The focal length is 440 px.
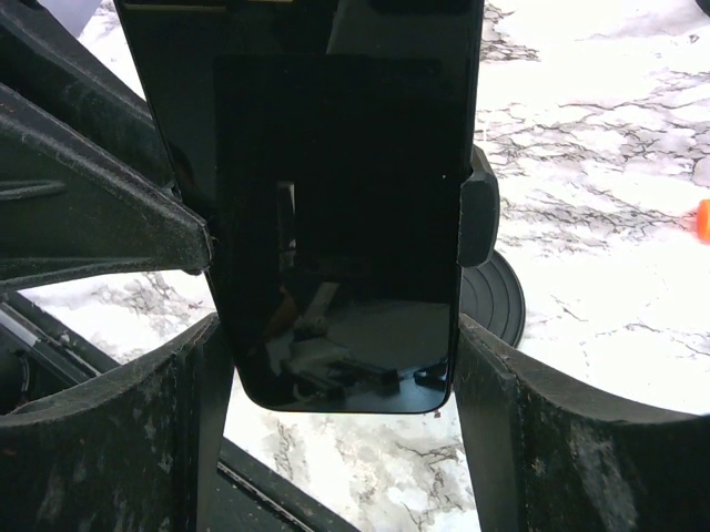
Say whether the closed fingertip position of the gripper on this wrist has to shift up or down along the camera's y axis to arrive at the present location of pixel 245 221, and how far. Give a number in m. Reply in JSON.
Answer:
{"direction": "up", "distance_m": 0.032}

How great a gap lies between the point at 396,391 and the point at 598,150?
0.870ft

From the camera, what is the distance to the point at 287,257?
11.5 centimetres

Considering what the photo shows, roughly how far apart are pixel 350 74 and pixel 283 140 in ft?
0.067

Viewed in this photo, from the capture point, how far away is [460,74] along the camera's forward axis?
0.086m

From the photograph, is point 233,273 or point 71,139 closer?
point 71,139

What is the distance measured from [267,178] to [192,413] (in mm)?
60

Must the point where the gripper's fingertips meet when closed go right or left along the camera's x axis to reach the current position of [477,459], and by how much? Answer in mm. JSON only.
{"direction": "right", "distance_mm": 37}

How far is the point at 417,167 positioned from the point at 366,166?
12mm

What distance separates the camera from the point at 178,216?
0.337 feet

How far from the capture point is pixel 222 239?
0.113m

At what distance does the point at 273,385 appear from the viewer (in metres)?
0.146

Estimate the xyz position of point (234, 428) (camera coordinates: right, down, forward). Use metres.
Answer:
(-0.095, 0.122, 0.333)

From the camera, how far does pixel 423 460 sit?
0.943ft

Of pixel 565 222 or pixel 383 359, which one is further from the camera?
pixel 565 222

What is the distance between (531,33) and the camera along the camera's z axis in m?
0.356

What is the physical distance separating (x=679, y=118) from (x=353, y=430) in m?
0.318

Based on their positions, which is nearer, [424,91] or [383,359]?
[424,91]

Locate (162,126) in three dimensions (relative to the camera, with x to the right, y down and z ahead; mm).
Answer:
(-44, -32, 96)

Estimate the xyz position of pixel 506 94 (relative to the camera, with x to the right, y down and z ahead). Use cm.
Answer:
(11.9, -14.0, 34.7)

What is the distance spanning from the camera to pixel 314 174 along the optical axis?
10.1 cm

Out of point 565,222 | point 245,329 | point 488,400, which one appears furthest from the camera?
point 565,222

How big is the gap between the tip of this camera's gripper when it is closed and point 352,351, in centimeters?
1.6

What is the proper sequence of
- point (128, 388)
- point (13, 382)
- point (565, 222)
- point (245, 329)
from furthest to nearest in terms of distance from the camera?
point (13, 382), point (565, 222), point (245, 329), point (128, 388)

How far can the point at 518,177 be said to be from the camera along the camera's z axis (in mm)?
324

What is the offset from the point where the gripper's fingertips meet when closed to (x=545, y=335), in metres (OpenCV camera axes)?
(0.130, 0.024, 0.138)

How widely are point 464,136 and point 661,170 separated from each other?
278 mm
